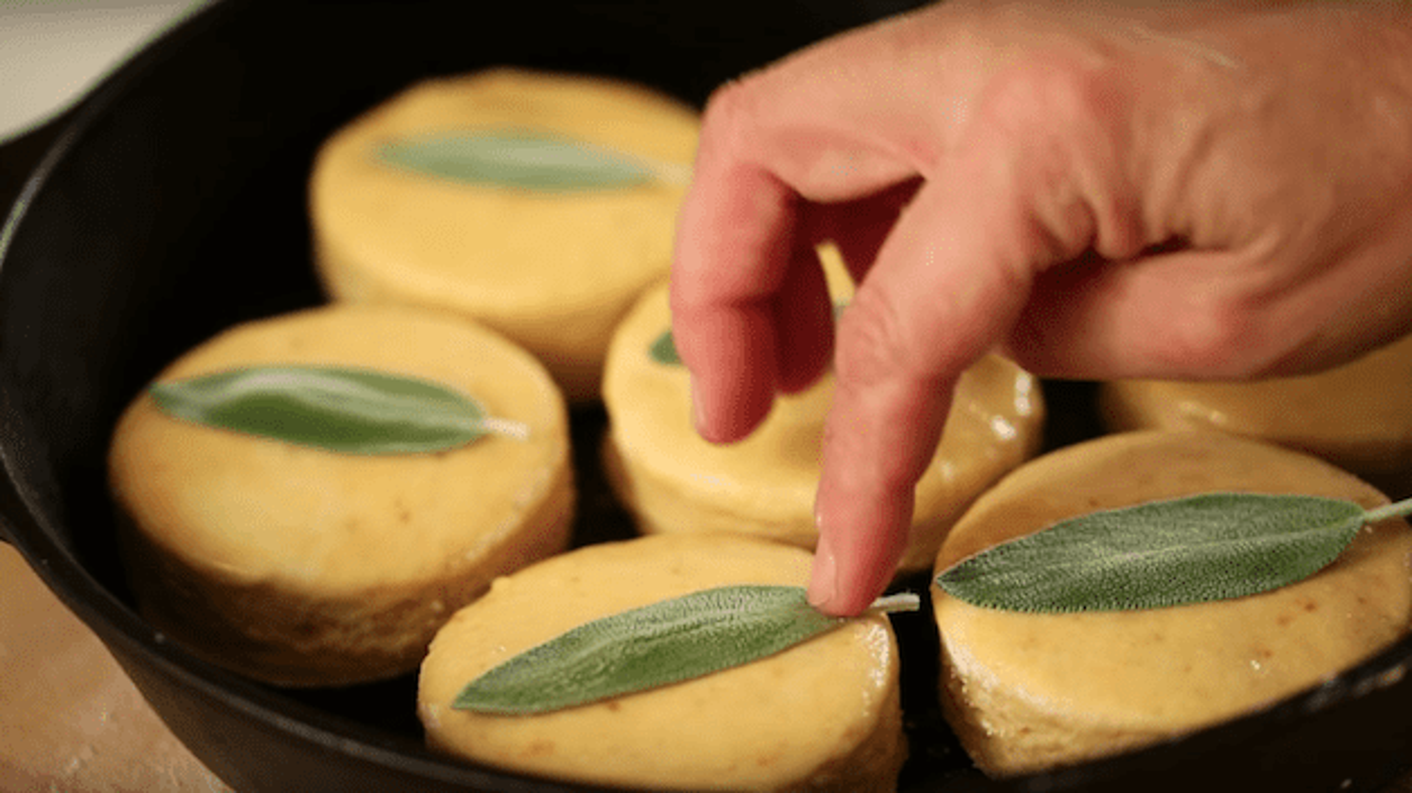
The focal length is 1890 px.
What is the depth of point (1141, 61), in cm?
22.4
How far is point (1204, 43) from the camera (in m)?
0.227
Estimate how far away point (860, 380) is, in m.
0.230
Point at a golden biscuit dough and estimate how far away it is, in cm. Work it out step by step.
Pixel: (1172, 648)
Endpoints: (943, 670), (1410, 540)
Apparent size = √((1410 - 943)² + (670 - 540)²) = 485 px
True size ≈ 6.4 cm
Depth = focal length × true size / apparent size = 1890 × 6.4 / 485 = 24.9 cm
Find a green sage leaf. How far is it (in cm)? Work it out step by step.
Pixel: (655, 648)
Endpoints: (457, 697), (916, 598)
Apparent size = √((916 - 457)² + (697 - 598)²) = 470 px
True size ≈ 6.1 cm
Depth = focal length × true size / apparent size = 1890 × 6.1 / 470 = 24.5 cm
